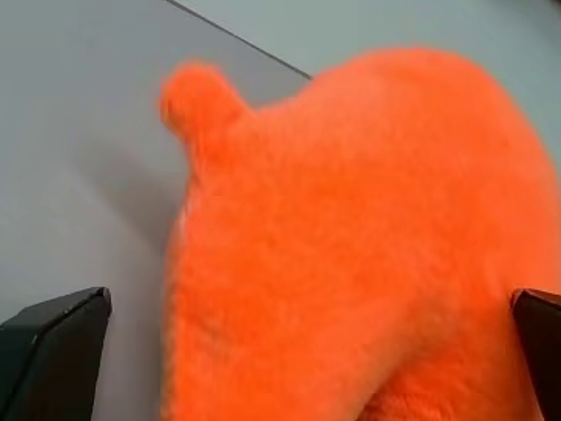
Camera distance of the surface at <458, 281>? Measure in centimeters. 9.8
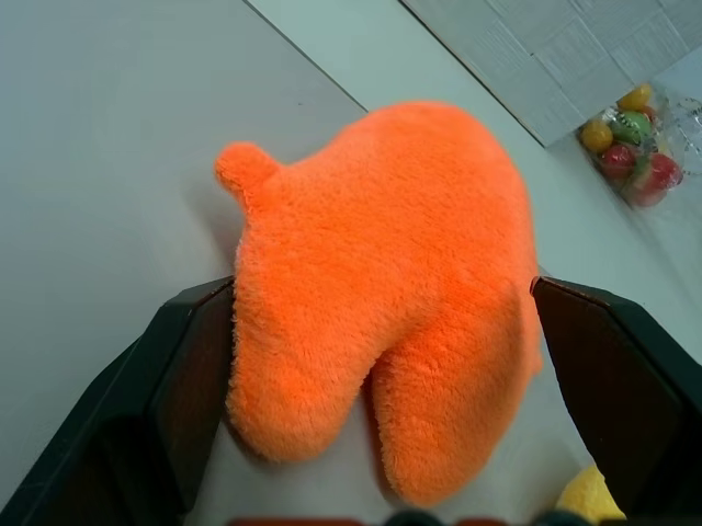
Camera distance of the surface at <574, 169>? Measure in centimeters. 34.5
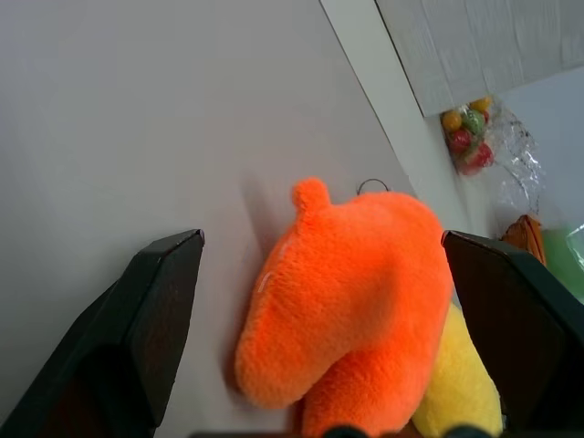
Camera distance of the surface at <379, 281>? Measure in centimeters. 11.7
